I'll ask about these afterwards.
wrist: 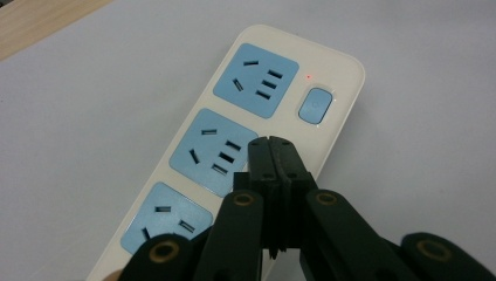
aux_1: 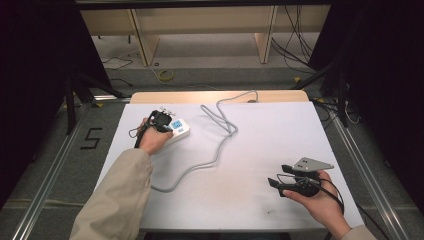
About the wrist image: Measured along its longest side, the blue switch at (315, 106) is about 18 millimeters.
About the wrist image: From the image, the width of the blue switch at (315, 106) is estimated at 12 millimeters.
